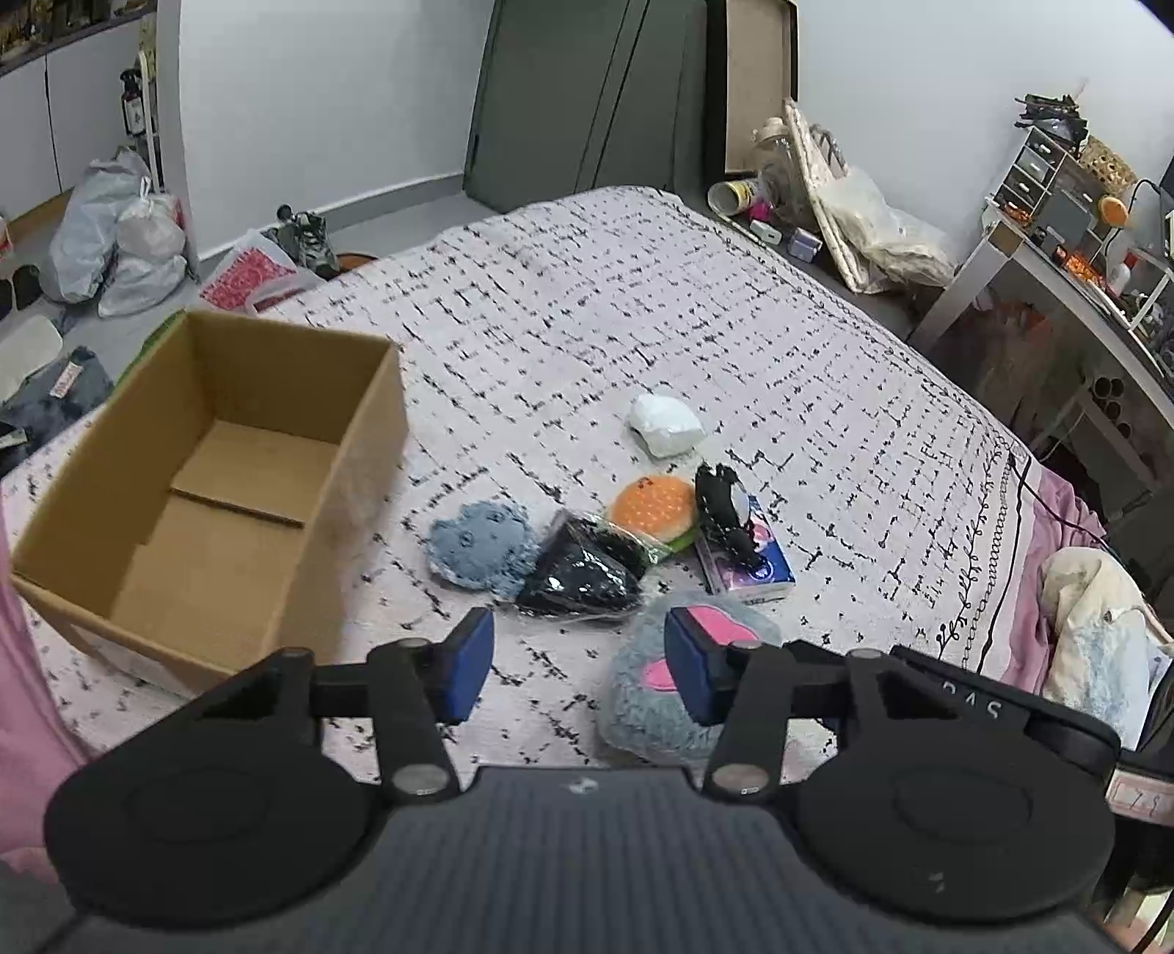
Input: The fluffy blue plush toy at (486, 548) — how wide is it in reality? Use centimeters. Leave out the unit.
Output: 6.3
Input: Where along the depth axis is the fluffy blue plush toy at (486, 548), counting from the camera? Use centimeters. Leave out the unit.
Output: 30.2
